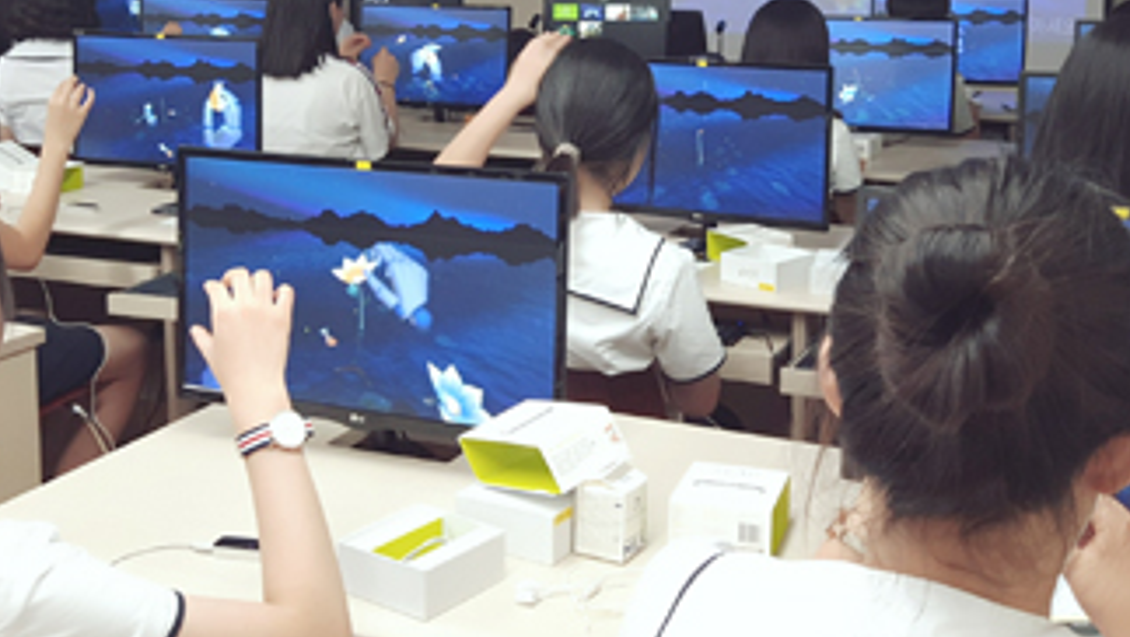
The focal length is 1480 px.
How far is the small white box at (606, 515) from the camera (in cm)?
174.8
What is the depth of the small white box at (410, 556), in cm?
163.8
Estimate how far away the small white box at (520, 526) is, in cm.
174.6
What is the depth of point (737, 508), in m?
1.724
